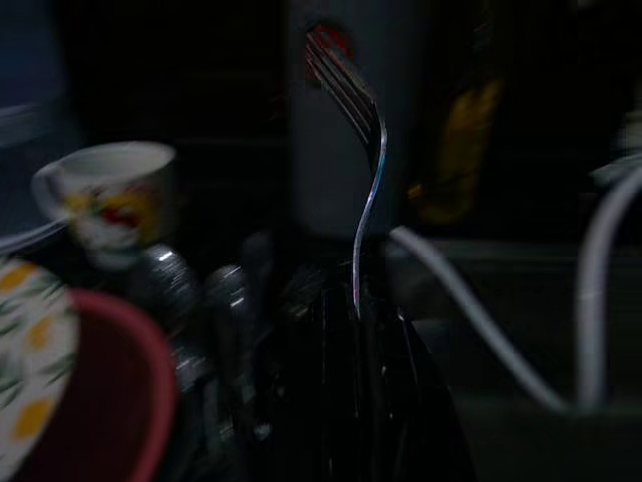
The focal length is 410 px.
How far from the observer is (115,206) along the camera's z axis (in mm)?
300

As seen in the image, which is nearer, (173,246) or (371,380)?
(371,380)

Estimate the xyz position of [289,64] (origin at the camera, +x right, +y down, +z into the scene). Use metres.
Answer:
(-0.027, -0.143, 0.334)

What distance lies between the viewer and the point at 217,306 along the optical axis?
0.883 ft

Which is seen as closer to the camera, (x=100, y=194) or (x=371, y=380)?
(x=371, y=380)

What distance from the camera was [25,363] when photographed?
0.547 ft

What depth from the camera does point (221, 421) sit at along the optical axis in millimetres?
201

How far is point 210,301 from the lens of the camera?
27.3 cm

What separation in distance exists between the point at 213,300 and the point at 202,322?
21mm

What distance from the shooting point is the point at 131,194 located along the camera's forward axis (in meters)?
0.302

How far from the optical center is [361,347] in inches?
3.15

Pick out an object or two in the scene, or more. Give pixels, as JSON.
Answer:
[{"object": "steel fork", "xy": [378, 166]}]

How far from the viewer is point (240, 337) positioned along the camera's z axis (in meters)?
0.245

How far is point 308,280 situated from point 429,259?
0.144m

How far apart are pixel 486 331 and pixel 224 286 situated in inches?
9.96

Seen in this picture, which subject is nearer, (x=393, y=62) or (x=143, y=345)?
(x=143, y=345)

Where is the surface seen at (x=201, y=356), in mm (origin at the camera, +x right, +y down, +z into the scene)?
(-69, 67, 233)

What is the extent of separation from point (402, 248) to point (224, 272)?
19.0 cm
